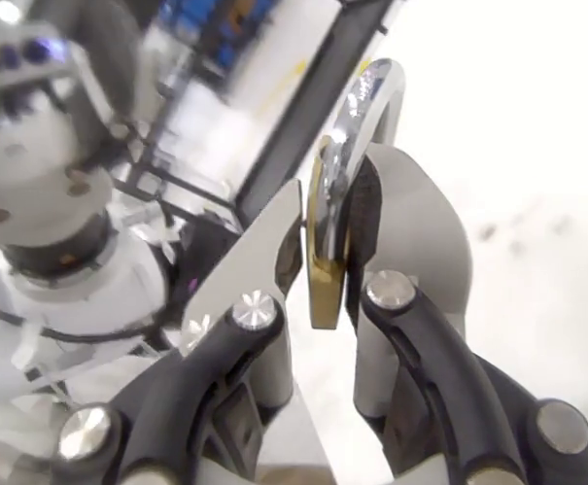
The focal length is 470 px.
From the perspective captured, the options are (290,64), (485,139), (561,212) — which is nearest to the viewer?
(561,212)

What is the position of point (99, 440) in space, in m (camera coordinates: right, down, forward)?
(-0.029, 0.030, 0.076)

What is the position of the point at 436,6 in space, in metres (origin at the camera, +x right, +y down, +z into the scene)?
(0.137, -0.229, 0.424)

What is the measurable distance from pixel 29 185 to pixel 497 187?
0.246 m

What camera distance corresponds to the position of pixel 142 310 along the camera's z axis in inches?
14.00

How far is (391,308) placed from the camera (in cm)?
8.5

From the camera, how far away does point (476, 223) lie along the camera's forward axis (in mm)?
261

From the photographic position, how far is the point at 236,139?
11.610ft

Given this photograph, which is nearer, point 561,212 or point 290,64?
point 561,212

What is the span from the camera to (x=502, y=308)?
22.5 centimetres

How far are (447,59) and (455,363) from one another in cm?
34.9

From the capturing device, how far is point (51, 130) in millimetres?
231

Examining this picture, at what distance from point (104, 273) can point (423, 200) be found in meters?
0.265

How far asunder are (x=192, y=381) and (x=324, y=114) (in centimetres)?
118.9

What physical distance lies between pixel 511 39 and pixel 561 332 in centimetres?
21.3

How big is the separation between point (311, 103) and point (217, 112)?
2841mm

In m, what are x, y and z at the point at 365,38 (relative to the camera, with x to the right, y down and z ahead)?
(0.186, -0.543, 1.191)

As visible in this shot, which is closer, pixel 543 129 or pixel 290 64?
pixel 543 129

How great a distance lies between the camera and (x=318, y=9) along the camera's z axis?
10.759 feet

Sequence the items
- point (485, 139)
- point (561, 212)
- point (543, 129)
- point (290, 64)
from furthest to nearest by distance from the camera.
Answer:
point (290, 64) > point (485, 139) > point (543, 129) > point (561, 212)

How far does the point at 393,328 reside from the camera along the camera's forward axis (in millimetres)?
84

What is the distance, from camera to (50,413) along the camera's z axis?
1.366m

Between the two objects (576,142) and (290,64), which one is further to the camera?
(290,64)
